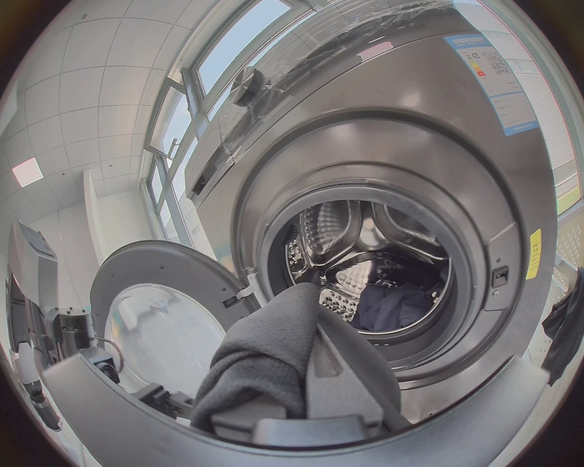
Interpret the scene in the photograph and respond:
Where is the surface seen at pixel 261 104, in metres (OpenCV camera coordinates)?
(-0.039, -0.161, 0.161)

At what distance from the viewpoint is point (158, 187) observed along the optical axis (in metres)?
2.519

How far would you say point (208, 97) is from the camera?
3.813ft

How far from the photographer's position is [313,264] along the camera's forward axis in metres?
0.585

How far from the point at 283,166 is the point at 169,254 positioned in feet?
0.848

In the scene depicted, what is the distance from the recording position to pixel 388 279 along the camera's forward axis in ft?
1.513

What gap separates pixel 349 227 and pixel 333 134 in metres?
0.341

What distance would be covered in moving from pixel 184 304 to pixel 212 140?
305mm

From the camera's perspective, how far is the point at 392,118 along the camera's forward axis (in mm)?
109

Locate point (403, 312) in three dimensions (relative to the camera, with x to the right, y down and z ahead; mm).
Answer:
(226, 162, 259)

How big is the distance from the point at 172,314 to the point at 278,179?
0.306 meters

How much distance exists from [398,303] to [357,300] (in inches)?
9.77

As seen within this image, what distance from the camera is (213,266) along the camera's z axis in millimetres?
280

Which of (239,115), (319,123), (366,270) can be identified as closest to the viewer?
(319,123)

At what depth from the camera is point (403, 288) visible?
30.3 cm

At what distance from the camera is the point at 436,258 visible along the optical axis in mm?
343

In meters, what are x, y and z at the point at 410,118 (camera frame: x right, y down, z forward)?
(0.104, -0.101, 0.099)

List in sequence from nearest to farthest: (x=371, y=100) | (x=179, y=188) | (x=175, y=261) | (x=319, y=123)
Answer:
(x=371, y=100), (x=319, y=123), (x=175, y=261), (x=179, y=188)

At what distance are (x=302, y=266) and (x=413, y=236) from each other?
0.386 meters

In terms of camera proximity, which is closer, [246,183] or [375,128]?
[375,128]

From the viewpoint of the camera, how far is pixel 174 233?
8.080ft

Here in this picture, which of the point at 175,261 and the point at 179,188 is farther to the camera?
the point at 179,188
